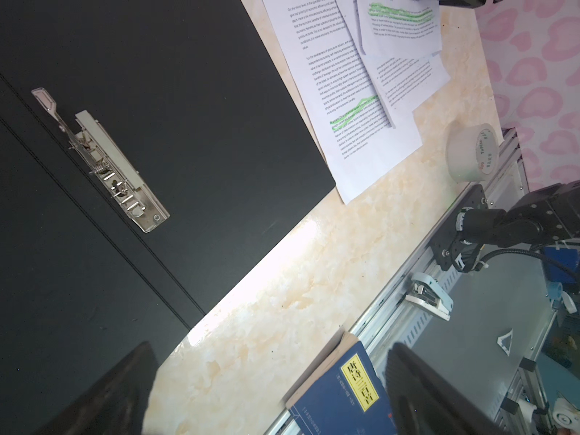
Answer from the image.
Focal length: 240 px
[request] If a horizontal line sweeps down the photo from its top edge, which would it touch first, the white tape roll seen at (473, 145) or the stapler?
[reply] the white tape roll
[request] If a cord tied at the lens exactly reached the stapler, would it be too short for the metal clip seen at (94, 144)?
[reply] no
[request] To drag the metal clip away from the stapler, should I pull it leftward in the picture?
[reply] yes
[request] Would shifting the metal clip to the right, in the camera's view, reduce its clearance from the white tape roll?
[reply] yes
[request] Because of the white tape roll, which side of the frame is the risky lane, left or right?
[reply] right
